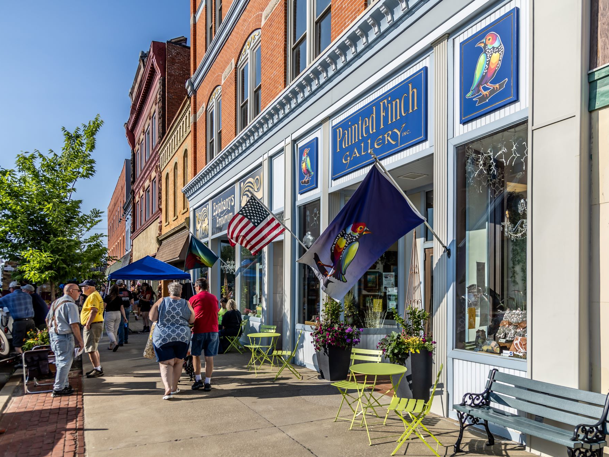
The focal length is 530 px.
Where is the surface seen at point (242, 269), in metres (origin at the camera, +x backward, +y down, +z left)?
(-14.99, 1.15, 1.74)

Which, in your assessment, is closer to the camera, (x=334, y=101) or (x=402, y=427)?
(x=402, y=427)

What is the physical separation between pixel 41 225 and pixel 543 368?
41.8 feet

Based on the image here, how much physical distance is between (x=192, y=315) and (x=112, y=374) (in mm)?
3353

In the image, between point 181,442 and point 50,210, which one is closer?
point 181,442

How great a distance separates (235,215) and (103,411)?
5.22 m

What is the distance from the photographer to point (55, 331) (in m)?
8.55

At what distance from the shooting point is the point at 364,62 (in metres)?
8.79

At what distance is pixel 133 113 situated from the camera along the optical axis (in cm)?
3988

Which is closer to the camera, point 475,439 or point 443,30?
point 475,439

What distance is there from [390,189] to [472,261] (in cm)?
134

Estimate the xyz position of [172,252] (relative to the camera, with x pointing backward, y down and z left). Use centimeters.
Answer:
(-2269, 100, 561)

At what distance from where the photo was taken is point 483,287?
6281 mm

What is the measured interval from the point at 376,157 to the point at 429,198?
2.52 m

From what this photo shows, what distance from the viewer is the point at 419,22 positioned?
7372 mm

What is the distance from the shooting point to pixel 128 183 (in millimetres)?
48376

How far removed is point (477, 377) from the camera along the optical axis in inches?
239

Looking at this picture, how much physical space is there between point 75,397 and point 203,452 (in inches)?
152

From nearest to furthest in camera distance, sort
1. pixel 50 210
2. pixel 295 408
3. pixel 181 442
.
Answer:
pixel 181 442
pixel 295 408
pixel 50 210

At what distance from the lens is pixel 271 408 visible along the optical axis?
7.24 meters

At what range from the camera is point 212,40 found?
58.8ft

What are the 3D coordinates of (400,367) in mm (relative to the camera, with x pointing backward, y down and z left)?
(-6418, 1679, -1169)

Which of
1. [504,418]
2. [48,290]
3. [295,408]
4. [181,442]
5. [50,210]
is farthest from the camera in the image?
[48,290]
